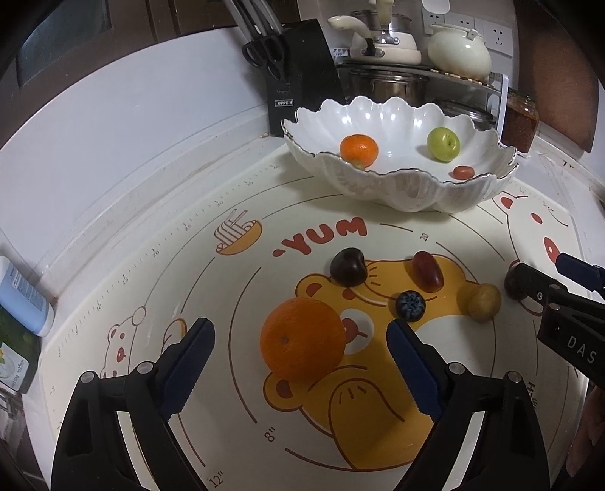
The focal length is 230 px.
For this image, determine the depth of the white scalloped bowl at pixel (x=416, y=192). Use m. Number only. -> 0.149
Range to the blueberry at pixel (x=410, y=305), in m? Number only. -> 0.136
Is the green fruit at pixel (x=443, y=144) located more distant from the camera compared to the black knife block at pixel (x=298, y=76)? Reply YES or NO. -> NO.
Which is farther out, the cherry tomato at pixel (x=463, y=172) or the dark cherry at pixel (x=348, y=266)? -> cherry tomato
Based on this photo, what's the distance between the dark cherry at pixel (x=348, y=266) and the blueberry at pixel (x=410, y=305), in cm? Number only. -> 4.9
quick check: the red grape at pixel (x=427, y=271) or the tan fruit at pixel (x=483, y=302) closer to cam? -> tan fruit
